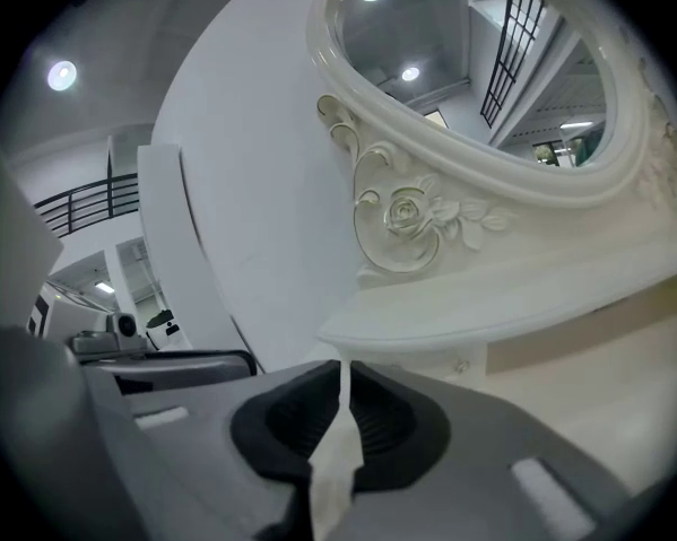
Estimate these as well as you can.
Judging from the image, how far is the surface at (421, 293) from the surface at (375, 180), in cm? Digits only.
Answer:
16.7
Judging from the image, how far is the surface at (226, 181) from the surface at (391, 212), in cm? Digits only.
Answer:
56.9
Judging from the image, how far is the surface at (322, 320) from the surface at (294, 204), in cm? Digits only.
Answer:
28.5
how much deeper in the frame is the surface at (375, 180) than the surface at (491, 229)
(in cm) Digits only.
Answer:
5.9
